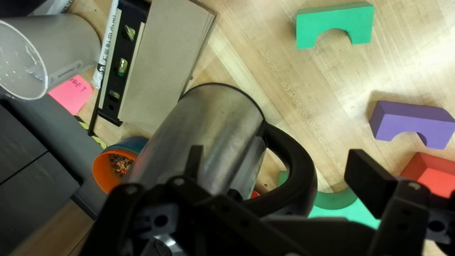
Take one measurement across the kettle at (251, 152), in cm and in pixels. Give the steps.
Actual size ≈ 18.8 cm
Endpoints: (157, 129), (314, 168)
Apparent size = √((314 − 157)² + (168 − 129)²) = 162 px
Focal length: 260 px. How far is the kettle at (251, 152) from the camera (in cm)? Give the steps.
Distance from the camera = focal length × actual size ÷ apparent size = 260 × 18.8 ÷ 162 = 30.2 cm
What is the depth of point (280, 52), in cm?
34.0
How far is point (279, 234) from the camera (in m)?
0.075
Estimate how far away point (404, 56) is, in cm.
30.6
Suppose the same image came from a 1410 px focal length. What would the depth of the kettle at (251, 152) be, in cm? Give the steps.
Distance from the camera = focal length × actual size ÷ apparent size = 1410 × 18.8 ÷ 162 = 163.6 cm
